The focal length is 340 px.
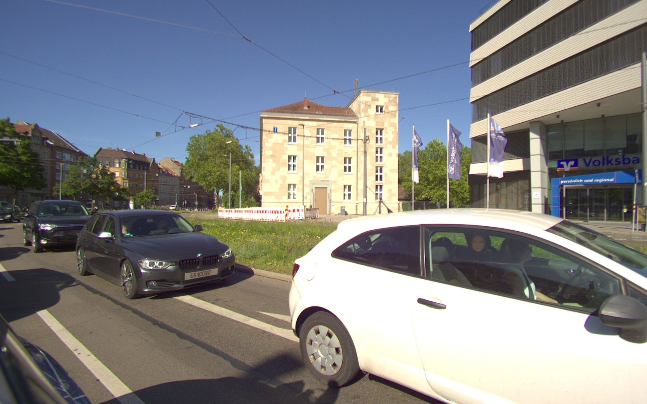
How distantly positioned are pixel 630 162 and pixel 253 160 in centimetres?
5717

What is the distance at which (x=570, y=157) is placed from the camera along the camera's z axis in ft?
92.9

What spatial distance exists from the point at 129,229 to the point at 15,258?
5880 mm

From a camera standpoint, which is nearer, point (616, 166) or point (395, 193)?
point (616, 166)

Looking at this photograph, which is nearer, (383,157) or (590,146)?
(590,146)

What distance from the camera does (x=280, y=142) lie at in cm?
4195

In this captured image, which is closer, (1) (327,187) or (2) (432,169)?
(1) (327,187)

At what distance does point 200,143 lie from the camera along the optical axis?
225 feet

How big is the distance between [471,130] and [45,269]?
118ft

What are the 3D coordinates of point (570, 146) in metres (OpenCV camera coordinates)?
(21.36, -4.43, 28.50)

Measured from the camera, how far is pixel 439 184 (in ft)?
216

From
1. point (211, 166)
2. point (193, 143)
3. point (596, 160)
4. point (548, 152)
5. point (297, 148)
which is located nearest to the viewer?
point (596, 160)

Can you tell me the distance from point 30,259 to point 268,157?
108 feet

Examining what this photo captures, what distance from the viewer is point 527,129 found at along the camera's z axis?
3074cm

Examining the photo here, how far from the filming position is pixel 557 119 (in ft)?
91.1

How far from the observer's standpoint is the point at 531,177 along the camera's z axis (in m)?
30.9

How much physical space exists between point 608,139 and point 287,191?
31.2m

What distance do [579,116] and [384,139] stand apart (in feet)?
66.5

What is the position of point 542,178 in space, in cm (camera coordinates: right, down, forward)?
(1877, -183, 2823)

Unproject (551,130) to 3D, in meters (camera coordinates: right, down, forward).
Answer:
(20.41, -5.96, 29.39)

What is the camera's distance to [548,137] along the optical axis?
29483 millimetres

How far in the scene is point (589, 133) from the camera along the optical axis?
27598 mm

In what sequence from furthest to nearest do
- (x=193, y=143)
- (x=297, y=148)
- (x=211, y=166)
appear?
(x=193, y=143) → (x=211, y=166) → (x=297, y=148)
